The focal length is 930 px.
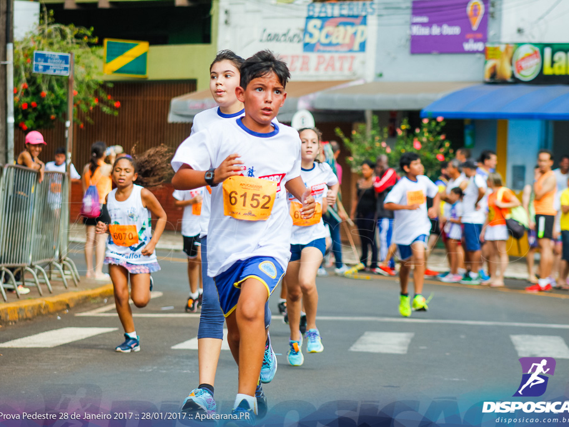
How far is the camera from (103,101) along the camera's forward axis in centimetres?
2512

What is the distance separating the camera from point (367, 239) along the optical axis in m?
14.6

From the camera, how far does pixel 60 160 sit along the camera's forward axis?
14033 mm

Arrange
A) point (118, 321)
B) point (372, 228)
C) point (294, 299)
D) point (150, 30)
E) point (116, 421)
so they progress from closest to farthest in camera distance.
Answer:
point (116, 421), point (294, 299), point (118, 321), point (372, 228), point (150, 30)

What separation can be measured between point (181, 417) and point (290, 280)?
9.21ft

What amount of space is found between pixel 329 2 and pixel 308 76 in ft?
5.94

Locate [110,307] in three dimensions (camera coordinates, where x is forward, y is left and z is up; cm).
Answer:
(1100, 205, -111)

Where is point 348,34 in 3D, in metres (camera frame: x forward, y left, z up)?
(22.16, -1.51, 4.26)

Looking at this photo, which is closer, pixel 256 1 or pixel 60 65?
pixel 60 65

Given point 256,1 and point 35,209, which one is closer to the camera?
point 35,209

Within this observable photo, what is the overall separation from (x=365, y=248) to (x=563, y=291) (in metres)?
3.24

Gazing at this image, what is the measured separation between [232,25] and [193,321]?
15.0 meters

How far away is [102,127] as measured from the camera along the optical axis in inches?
999

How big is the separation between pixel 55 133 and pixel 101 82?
3087 millimetres

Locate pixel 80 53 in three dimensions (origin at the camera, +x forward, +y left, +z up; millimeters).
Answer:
(22398, 4903, 3839)

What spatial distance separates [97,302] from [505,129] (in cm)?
1190

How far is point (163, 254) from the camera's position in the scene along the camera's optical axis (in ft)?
48.3

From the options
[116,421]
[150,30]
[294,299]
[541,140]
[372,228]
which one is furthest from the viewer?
[150,30]

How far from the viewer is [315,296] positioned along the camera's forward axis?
24.8 ft

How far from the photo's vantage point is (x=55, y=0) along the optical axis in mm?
25255

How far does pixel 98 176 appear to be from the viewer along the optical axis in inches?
502

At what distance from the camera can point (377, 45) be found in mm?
21910

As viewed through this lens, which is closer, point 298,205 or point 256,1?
point 298,205
